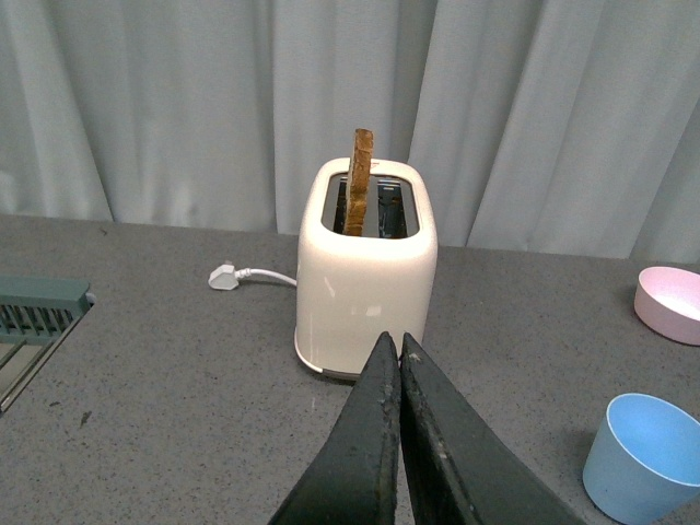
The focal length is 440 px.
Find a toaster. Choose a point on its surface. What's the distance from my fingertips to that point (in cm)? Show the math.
Where the fingertips would meet: pixel (393, 348), depth ≈ 10.2 cm
Toaster: pixel (363, 287), depth ≈ 37.9 cm
Forward = object depth - fingertip depth = 37.9 - 10.2 = 27.7 cm
Right of the fingertips ≈ 0.2 cm
Down from the fingertips ≈ -0.3 cm
Straight-line distance = √(forward² + right² + down²) = √(27.7² + 0.2² + (-0.3)²) = 27.7 cm
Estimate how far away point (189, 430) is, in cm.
39.6
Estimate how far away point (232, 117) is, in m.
0.610
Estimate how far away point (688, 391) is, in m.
0.472
